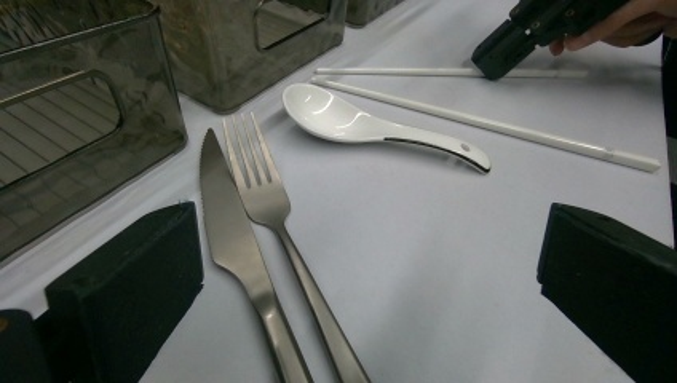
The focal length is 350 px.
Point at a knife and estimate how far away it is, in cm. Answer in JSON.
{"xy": [232, 240], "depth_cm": 16.4}
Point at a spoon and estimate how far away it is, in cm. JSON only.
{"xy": [324, 115], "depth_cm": 22.0}
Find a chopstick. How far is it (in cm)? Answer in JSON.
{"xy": [636, 161], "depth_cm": 23.3}
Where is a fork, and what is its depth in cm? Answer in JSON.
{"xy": [259, 185], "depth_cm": 18.9}
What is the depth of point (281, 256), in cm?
16.5
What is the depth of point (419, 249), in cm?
17.5
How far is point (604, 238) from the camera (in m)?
0.068
